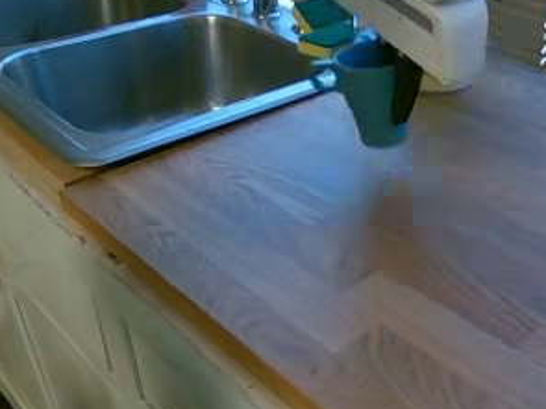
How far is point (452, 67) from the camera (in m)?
0.607
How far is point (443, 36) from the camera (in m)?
0.600
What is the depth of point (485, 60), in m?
0.621
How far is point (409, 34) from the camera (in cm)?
64.6
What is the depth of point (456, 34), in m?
0.588
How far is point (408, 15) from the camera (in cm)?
63.7
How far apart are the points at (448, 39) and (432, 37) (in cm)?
3.1
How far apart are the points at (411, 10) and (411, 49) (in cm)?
3.6
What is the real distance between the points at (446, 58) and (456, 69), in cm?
1.3
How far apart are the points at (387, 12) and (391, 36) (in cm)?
2.3
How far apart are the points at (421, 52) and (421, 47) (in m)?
0.005
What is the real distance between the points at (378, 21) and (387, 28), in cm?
1.5
